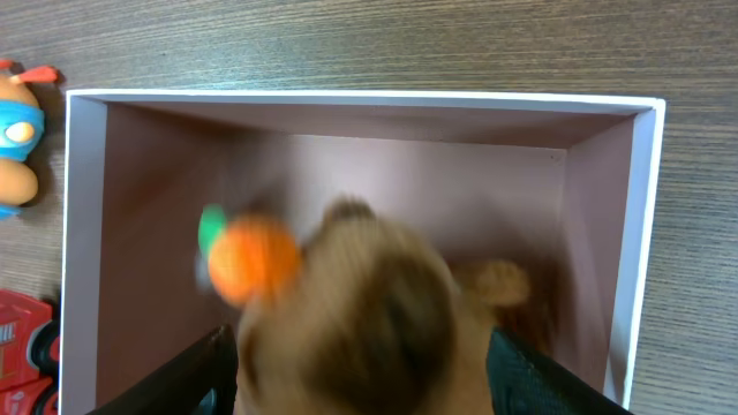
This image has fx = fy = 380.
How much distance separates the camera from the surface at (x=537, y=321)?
178 mm.
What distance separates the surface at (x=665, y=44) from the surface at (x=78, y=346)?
278 mm.
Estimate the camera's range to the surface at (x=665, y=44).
162 mm.
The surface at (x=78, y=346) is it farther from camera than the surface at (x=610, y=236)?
Yes.
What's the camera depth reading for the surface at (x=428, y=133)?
163 mm.
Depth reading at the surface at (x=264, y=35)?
218 mm.
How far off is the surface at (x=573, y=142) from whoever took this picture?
152 mm.
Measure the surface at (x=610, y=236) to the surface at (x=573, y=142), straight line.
63 mm.
